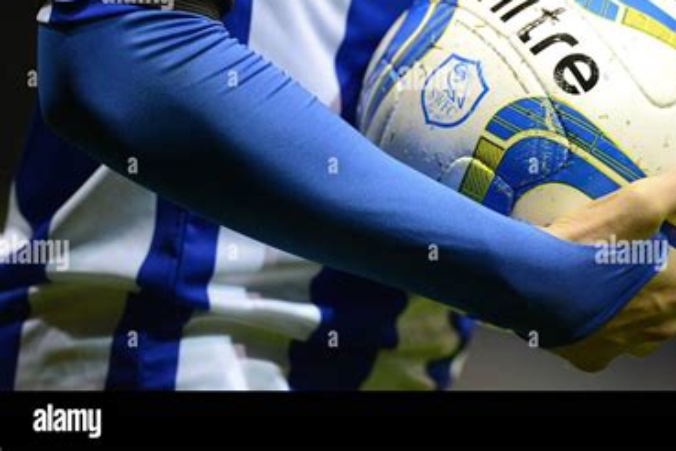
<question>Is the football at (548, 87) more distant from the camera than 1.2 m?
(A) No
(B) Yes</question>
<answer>B</answer>
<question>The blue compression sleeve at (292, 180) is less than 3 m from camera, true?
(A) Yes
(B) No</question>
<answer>A</answer>
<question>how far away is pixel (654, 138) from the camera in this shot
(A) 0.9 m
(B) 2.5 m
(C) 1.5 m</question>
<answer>C</answer>
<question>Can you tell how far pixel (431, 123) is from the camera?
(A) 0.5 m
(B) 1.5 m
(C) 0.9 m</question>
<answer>B</answer>
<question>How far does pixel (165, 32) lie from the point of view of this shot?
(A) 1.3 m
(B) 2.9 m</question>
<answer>A</answer>
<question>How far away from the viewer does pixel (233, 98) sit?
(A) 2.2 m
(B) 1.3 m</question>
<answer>B</answer>
